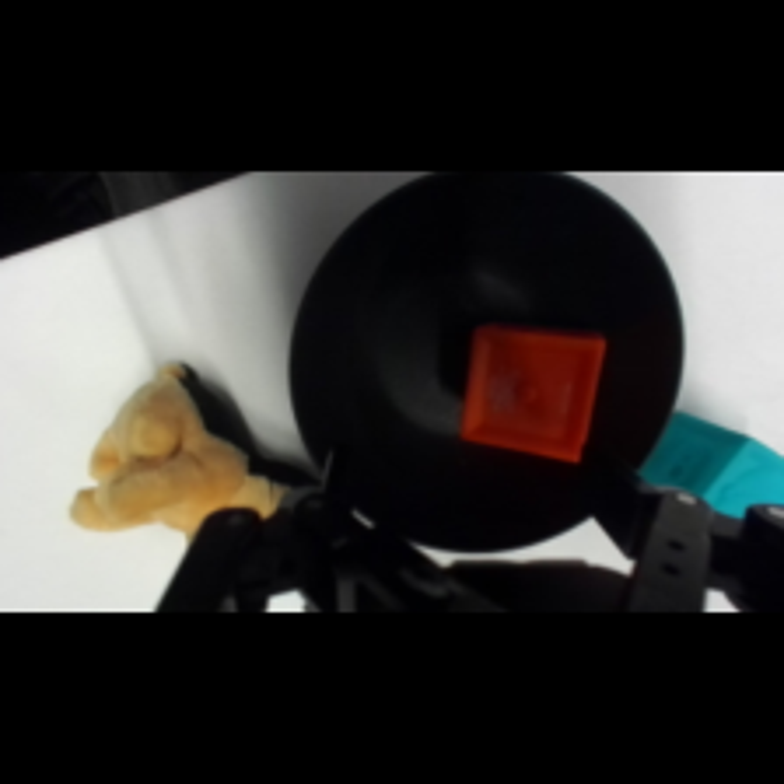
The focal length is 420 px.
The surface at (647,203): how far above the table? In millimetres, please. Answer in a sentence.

It's 0 millimetres up.

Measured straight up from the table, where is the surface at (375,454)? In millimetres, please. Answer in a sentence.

Its height is 26 millimetres.

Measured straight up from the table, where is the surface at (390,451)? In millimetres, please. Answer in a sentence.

It's 18 millimetres up.

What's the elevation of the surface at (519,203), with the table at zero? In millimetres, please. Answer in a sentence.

It's 39 millimetres up.

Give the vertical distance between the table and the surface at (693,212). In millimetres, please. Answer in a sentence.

Its height is 0 millimetres.

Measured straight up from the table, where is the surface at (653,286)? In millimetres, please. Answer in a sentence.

Its height is 59 millimetres.

